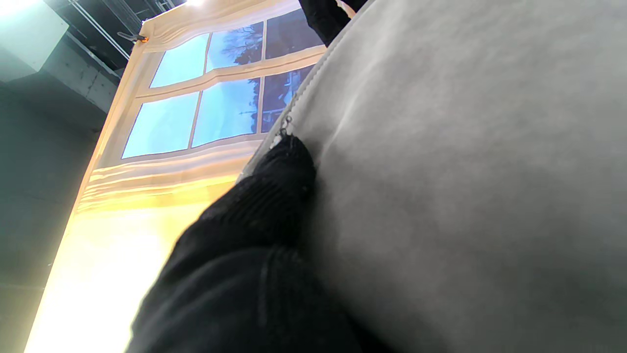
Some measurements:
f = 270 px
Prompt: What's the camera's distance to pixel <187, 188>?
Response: 62.1 cm

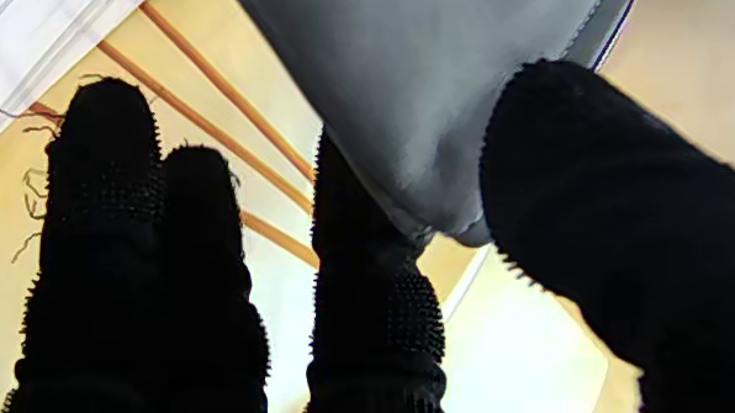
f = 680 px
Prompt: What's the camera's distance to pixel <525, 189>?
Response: 7.8 cm

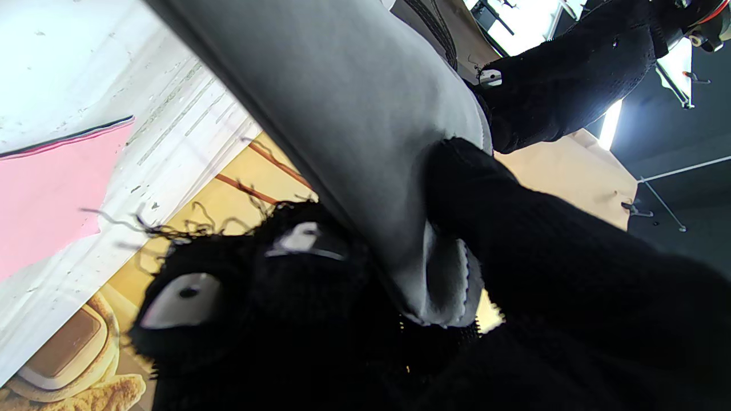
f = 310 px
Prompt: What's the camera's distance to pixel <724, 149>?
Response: 250.2 cm

